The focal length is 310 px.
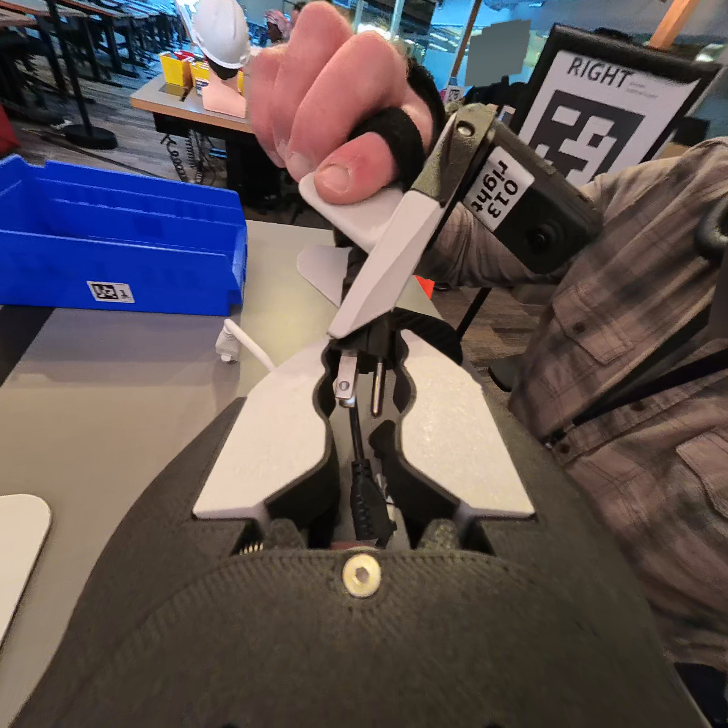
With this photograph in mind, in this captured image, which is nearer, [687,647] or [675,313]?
[675,313]

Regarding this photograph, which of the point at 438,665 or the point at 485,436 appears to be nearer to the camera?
the point at 438,665

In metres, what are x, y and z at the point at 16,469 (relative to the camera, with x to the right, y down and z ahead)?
(-0.288, 0.088, 0.254)

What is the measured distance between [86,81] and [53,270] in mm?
6375

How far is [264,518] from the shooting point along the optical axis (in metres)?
0.06

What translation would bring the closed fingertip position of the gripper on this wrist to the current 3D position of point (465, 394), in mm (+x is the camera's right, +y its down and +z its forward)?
(31, 20, -50)

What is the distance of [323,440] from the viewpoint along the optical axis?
77mm

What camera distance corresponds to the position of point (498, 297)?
2611 mm

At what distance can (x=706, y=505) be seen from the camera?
26.3cm

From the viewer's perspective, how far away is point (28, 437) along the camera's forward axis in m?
0.27

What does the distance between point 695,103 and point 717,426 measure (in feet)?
1.73

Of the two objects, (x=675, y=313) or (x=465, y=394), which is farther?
(x=675, y=313)

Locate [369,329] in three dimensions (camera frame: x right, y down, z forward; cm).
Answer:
(0.2, -1.3, 11.6)

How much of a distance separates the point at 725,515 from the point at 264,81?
439 millimetres

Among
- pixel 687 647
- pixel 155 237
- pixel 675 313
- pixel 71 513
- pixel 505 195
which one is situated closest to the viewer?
pixel 505 195

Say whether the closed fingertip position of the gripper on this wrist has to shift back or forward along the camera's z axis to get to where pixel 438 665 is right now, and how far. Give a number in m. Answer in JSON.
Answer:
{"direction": "back", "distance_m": 0.102}

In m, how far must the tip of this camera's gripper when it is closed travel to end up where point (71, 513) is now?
0.28

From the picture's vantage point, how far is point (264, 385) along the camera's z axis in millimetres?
96

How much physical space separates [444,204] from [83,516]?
0.34 metres

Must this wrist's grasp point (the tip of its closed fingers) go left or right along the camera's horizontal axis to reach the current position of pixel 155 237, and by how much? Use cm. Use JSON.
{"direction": "left", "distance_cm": 35.2}

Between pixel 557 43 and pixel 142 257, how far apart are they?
706mm

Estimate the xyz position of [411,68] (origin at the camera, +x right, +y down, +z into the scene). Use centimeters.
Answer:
(2.3, -14.3, 14.8)

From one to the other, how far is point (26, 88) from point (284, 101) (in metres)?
5.20

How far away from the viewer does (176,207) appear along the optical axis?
0.49 metres

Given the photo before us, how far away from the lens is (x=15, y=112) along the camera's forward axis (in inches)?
108.96

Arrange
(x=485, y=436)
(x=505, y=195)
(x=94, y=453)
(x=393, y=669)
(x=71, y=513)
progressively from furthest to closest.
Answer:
(x=94, y=453) > (x=71, y=513) > (x=505, y=195) > (x=485, y=436) > (x=393, y=669)

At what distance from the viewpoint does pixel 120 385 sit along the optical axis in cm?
32.9
